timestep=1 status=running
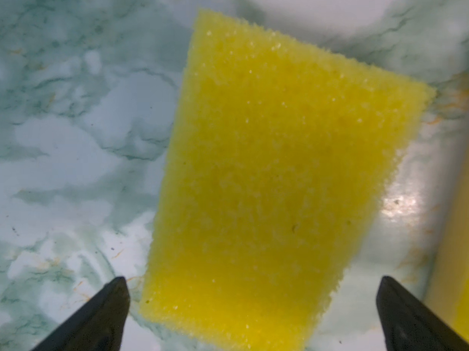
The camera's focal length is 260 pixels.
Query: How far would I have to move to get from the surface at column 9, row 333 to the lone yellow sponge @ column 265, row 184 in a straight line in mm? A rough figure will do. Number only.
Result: 195
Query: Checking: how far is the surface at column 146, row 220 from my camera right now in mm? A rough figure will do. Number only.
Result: 126
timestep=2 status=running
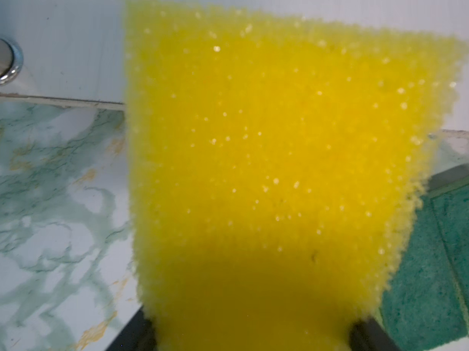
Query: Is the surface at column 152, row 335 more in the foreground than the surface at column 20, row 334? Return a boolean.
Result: True
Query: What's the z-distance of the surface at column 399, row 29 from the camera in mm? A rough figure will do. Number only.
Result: 176
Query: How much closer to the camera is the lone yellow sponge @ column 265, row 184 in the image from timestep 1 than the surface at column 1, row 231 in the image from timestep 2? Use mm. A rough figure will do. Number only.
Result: 141
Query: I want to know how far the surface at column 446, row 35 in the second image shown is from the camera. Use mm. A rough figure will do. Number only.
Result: 177
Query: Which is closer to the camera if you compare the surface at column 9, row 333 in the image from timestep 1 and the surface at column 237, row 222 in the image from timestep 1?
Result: surface at column 237, row 222 in the image from timestep 1
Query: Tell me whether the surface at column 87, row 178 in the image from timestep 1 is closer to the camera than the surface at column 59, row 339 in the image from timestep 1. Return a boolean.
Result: False
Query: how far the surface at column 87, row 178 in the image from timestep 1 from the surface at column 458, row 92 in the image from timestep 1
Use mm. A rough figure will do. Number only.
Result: 152
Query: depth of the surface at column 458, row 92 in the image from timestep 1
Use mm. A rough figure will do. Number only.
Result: 79
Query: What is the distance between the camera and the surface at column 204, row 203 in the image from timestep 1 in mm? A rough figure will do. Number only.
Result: 91
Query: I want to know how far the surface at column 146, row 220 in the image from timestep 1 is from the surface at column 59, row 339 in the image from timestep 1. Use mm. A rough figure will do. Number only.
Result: 56
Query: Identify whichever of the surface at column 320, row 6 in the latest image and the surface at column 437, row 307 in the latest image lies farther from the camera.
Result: surface at column 437, row 307 in the latest image
